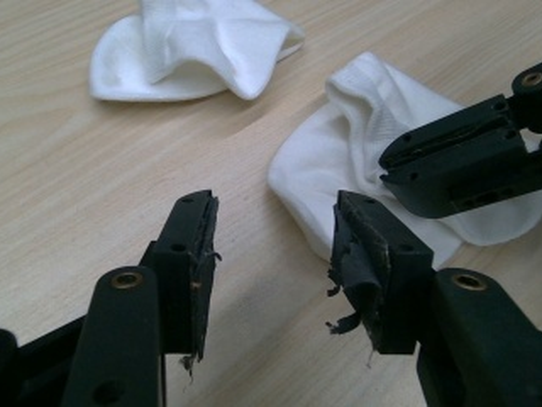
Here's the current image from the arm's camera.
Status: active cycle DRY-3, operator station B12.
Input: distance between the sock located at <342, 161> and the spot at <488, 61>? Report lengths in centimeters.
Output: Around 12.3cm, point to point.
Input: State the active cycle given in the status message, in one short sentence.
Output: The active cycle is DRY-3.
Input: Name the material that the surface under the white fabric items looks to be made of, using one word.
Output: Wood
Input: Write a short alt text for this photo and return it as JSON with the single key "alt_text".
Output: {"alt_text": "Black robot gripper jaws above a wooden surface with white fabric items lying on it."}
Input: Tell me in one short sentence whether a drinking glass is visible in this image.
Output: No, there is no drinking glass visible.
